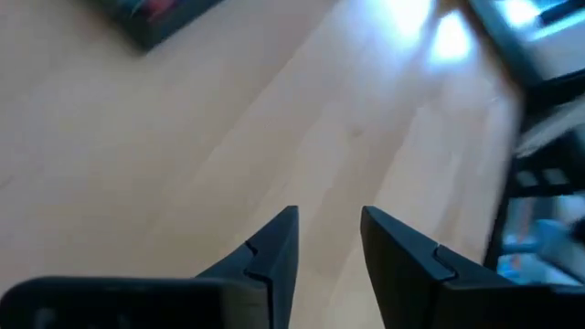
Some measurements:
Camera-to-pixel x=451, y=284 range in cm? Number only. 5.4
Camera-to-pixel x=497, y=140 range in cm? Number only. 47.7
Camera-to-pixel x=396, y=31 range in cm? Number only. 37.4
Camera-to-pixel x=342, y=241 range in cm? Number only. 26.1
